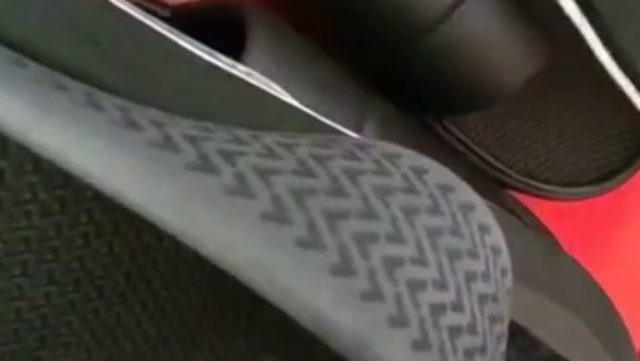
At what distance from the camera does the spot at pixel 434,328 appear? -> 2.5 inches
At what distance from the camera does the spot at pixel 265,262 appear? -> 2.3 inches
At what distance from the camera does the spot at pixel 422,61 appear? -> 4.2 inches
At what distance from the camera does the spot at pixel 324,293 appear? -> 2.3 inches
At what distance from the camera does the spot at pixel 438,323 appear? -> 2.5 inches
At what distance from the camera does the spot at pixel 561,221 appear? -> 7.0 inches
